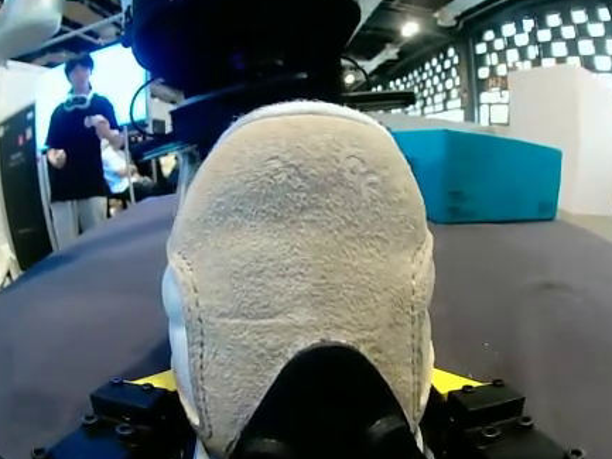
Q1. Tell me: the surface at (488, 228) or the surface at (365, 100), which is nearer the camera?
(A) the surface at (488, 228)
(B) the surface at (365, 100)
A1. (B)

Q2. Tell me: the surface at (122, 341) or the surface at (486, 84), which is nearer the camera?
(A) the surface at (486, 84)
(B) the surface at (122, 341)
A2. (B)

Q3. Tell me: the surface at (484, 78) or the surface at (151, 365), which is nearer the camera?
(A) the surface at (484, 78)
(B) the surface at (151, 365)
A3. (B)

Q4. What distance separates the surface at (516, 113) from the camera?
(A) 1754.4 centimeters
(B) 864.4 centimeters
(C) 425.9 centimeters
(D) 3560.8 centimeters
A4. (C)

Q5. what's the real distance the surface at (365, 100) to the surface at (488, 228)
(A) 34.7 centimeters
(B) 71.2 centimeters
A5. (A)

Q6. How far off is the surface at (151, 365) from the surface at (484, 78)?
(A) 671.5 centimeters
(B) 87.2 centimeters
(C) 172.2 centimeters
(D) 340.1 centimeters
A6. (A)

